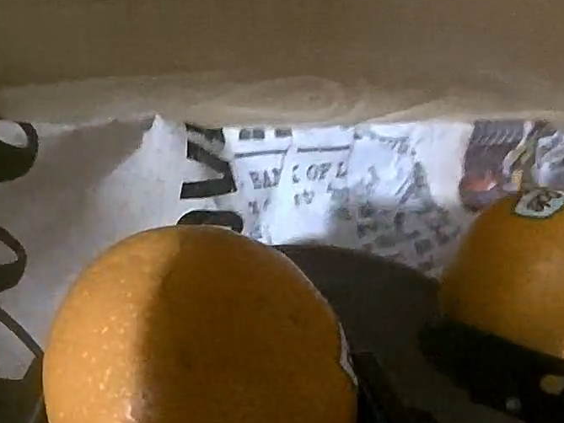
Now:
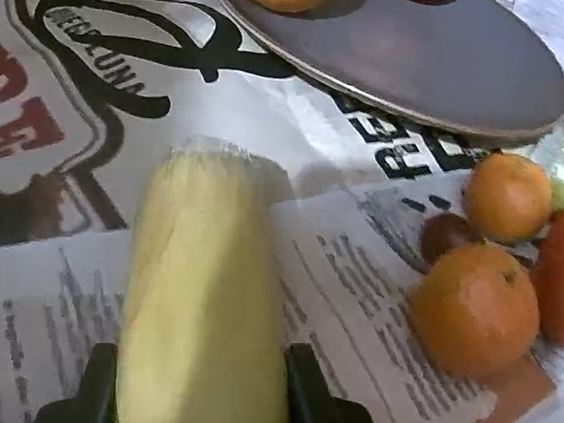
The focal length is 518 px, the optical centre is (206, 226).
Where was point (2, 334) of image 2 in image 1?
out of view
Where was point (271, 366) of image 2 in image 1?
out of view
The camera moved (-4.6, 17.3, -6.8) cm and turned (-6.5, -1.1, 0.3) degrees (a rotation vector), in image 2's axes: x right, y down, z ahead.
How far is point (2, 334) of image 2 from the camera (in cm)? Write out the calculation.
Same point in image 1: out of view, so can't triangulate
Depth by eye ≈ 12.6 cm
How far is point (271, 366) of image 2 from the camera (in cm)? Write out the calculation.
Same point in image 1: out of view, so can't triangulate
Depth by eye ≈ 10.2 cm
